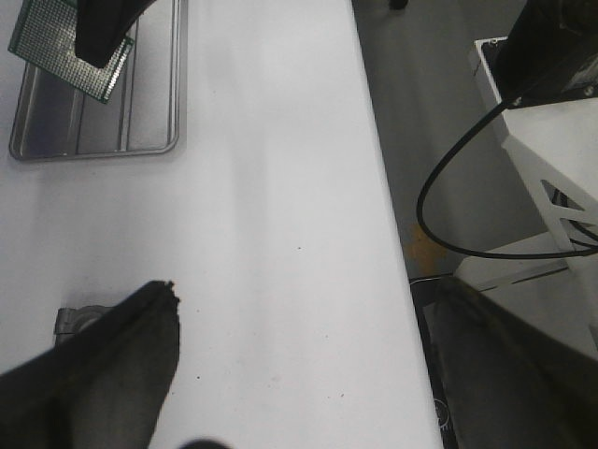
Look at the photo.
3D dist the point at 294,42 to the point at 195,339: 11.7 in.
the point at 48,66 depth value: 14.6 in.
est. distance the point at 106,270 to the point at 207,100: 7.0 in.
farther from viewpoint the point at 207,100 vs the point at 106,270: The point at 207,100.
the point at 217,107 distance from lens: 16.9 in.
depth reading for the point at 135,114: 16.6 in.
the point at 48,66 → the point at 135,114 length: 3.1 in.
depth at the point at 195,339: 13.5 in.
